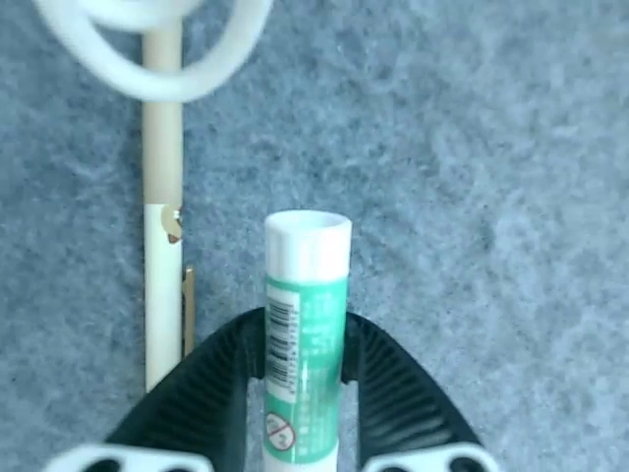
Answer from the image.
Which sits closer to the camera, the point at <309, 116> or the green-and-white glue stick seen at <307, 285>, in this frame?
The green-and-white glue stick seen at <307, 285>
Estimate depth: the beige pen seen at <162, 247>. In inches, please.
~5.2 inches
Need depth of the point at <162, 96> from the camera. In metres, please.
~0.128 metres
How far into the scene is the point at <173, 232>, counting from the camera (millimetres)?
~132 millimetres
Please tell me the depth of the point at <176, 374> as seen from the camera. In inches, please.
~3.8 inches
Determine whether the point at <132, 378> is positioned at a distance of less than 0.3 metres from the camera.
Yes
